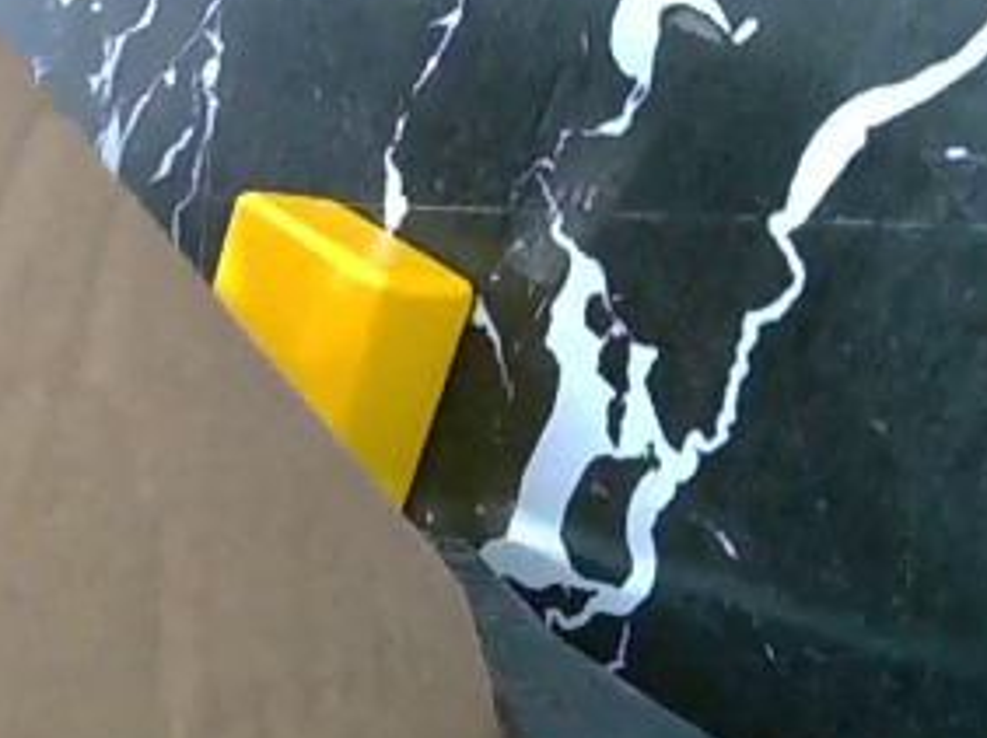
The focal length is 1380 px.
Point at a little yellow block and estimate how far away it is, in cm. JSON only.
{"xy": [358, 320], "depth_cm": 14.2}
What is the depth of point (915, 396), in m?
0.111
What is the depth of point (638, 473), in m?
0.133
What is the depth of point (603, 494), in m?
0.136
